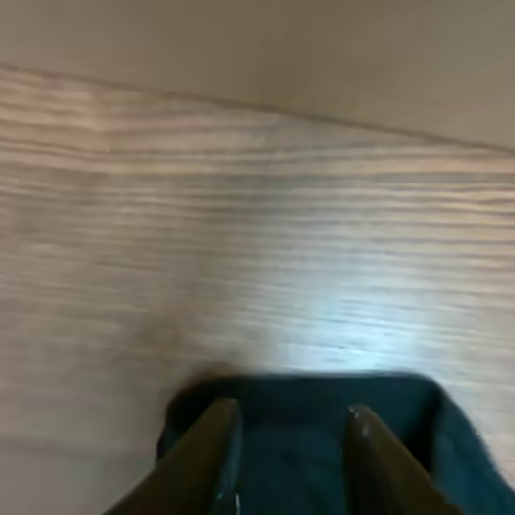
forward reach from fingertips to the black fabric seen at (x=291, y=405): 0.08 metres
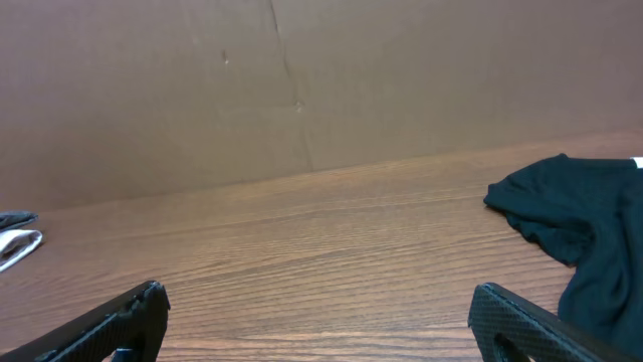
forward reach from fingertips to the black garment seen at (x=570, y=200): 0.26 metres
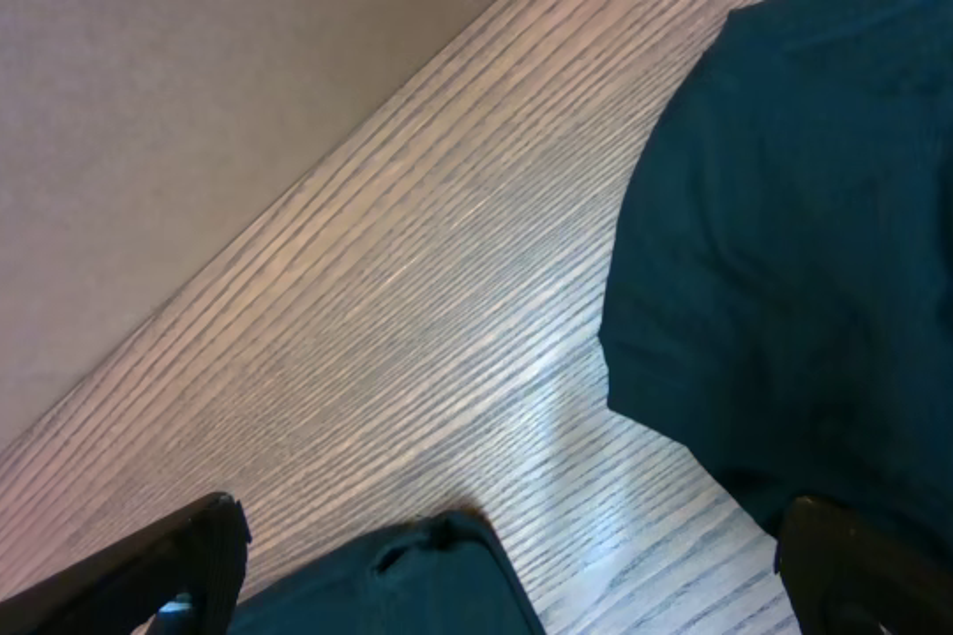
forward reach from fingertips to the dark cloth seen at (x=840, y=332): 0.13 metres
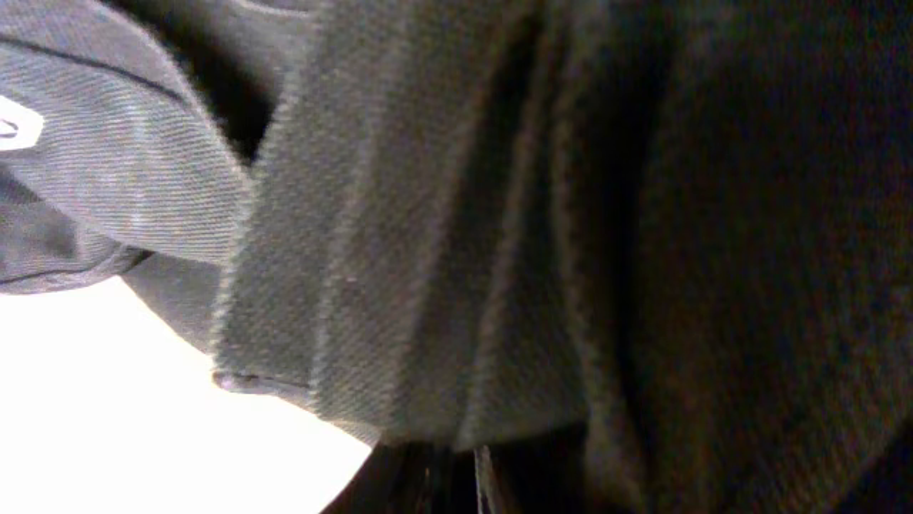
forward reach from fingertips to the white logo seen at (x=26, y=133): 0.02 metres
